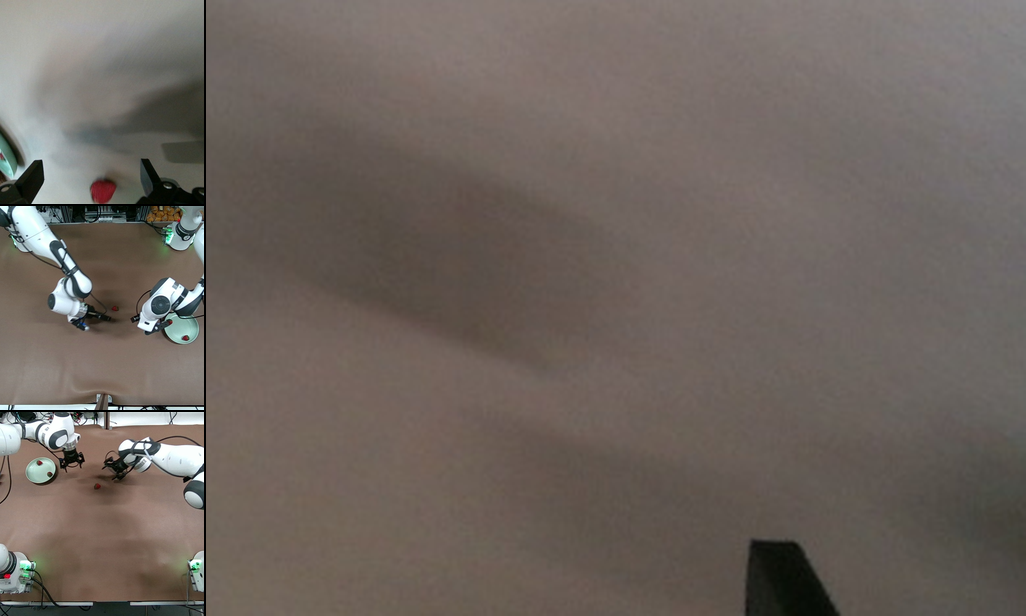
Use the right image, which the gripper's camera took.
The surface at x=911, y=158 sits 21.1 cm from the camera.
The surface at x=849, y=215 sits 21.6 cm from the camera.
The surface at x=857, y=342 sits 22.8 cm from the camera.
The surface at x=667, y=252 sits 21.9 cm from the camera.
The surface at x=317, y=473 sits 24.0 cm from the camera.
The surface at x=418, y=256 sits 21.8 cm from the camera.
